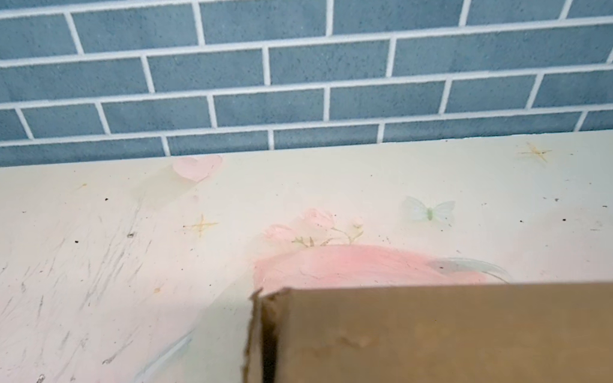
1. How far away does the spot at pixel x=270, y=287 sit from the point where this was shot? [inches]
Around 11.4 in
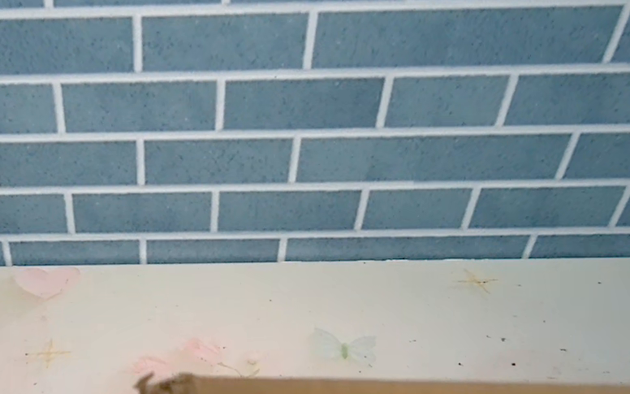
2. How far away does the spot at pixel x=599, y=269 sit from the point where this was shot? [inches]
Around 20.6 in
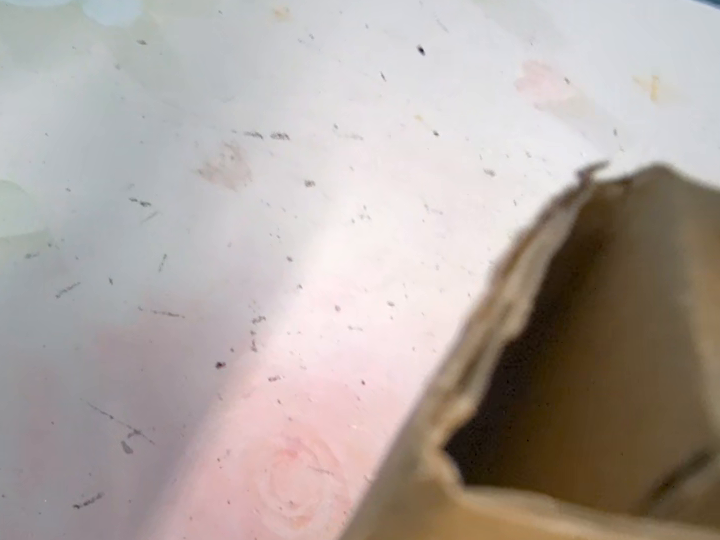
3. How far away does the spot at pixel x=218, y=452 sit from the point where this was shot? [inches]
Around 8.7 in
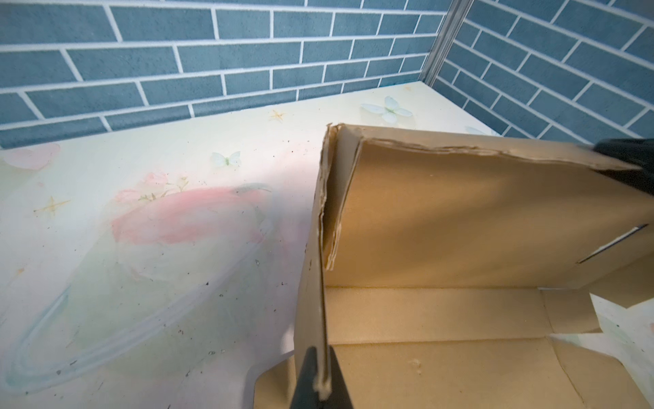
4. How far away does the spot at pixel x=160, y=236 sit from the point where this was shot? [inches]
Around 10.2 in
